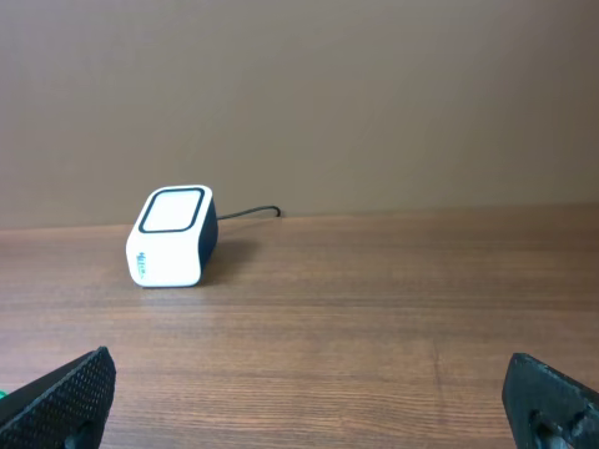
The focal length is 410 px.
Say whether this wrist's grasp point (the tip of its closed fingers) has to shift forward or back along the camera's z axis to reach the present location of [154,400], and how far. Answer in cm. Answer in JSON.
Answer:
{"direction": "forward", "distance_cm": 23.8}

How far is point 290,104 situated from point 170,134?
0.19 metres

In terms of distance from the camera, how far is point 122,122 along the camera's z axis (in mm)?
614

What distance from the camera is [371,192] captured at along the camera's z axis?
0.62m

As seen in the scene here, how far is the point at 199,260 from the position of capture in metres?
0.47

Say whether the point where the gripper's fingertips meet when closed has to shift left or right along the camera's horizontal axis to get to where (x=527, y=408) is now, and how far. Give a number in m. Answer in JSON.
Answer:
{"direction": "right", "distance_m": 0.046}

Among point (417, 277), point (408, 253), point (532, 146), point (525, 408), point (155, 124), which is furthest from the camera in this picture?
point (155, 124)

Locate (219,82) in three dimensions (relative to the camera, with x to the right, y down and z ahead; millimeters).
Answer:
(-113, -199, 571)

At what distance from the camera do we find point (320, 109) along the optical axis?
57.0 cm

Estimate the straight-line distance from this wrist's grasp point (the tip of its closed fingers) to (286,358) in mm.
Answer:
279

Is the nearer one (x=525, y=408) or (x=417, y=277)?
(x=525, y=408)

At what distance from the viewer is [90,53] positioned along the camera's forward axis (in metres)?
0.57

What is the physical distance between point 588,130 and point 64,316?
0.70 metres

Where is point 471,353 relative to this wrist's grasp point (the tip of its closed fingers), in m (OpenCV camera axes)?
(0.145, 0.076, 0.247)

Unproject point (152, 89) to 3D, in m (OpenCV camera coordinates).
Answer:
(-0.211, -0.195, 0.586)

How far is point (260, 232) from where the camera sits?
0.60 m

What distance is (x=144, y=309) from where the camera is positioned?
1.485 feet

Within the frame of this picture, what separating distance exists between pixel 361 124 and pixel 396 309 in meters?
0.28

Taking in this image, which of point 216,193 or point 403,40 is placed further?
point 216,193

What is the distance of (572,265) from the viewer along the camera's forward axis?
44.3 cm

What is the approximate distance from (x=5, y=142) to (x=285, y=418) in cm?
63.9

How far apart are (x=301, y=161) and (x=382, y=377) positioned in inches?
14.17

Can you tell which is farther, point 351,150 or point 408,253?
point 351,150

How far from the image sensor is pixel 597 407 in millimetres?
66

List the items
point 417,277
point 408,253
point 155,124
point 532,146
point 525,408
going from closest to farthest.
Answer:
point 525,408 < point 417,277 < point 408,253 < point 532,146 < point 155,124

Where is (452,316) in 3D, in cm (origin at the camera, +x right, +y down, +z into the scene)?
(14.8, 8.9, 38.8)

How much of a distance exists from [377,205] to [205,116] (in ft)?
0.95
